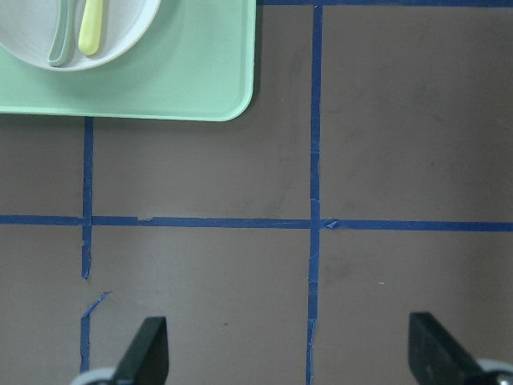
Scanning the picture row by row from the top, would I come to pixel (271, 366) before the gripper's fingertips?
No.
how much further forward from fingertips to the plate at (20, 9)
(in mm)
About 276 millimeters.
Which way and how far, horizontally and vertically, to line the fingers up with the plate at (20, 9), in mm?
Left by 264 millimeters / up by 211 millimeters.
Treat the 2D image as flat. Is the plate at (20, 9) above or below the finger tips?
Above.
